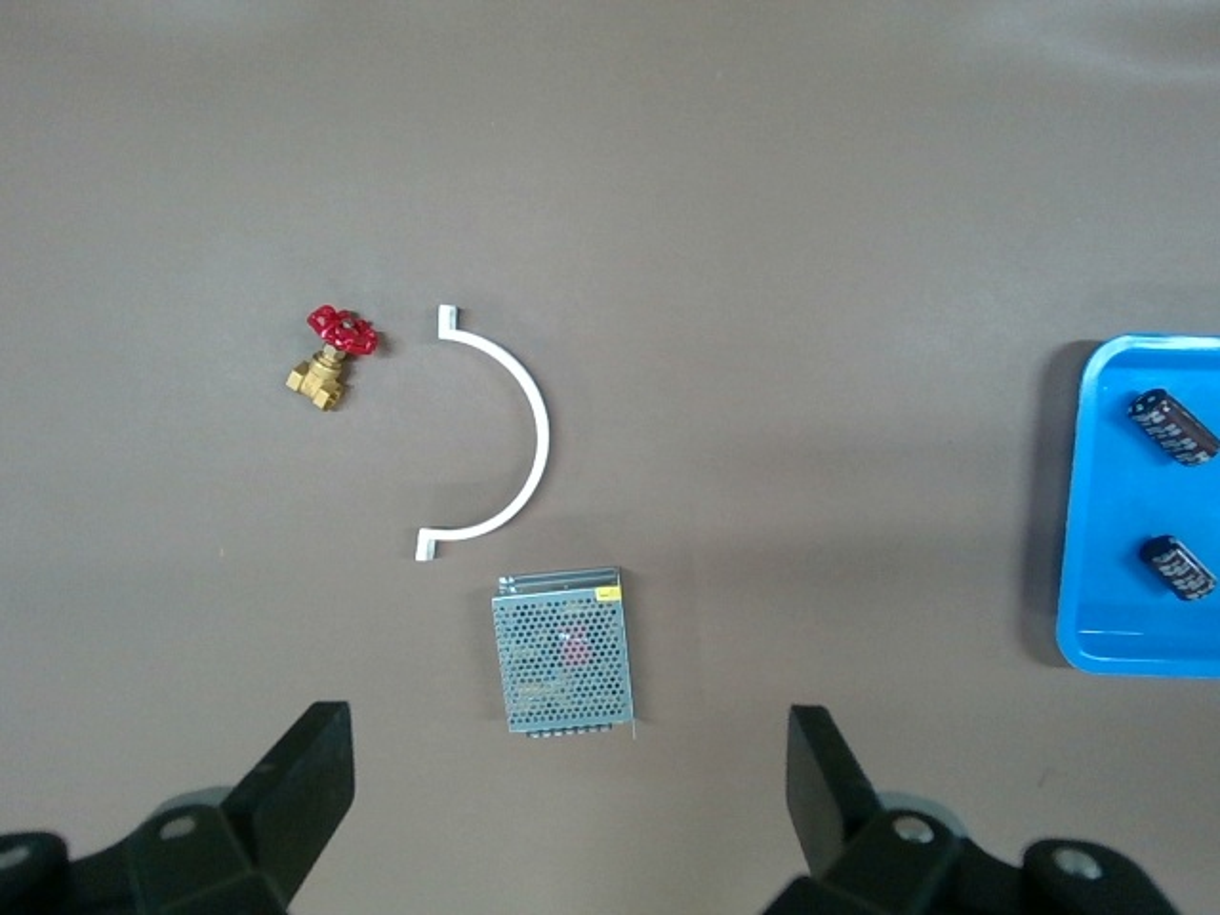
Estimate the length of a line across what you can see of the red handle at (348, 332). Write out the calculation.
Real span ~ 5.1 cm
Opposite edges: (310, 313), (377, 346)
Apparent span = sqrt((377 - 310)**2 + (346 - 313)**2) = 75 px
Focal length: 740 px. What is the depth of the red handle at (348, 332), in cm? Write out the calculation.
Depth = focal length * real span / apparent span = 740 * 5.1 / 75 = 50.3 cm
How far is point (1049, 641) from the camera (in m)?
0.602
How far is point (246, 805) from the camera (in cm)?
11.6
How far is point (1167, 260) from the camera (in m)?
0.569
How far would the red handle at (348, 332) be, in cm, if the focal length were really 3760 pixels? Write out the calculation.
Depth = focal length * real span / apparent span = 3760 * 5.1 / 75 = 255.7 cm
